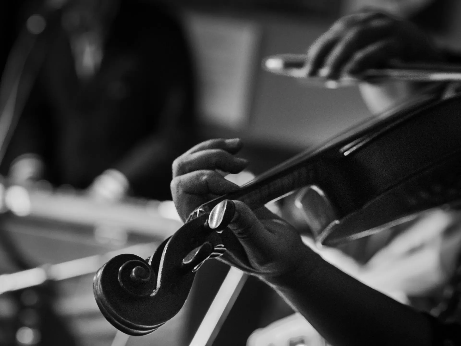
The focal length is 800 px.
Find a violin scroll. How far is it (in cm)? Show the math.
Location: (159, 275)
Opposite edges: (107, 318), (234, 210)
Span in pixels = √((234 - 107)² + (318 - 210)²) = 167 px
Actual span ≈ 10.8 cm
Distance from the camera = focal length · actual span / span in pixels = 800 · 10.8 / 167 = 51.7 cm
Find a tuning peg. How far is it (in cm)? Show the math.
Location: (221, 215)
Opposite edges: (212, 230), (231, 200)
Span in pixels = √((231 - 212)² + (230 - 200)²) = 36 px
Actual span ≈ 2.3 cm
Distance from the camera = focal length · actual span / span in pixels = 800 · 2.3 / 36 = 51.1 cm
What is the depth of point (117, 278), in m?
0.501
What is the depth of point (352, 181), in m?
0.606
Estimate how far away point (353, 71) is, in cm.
76.6
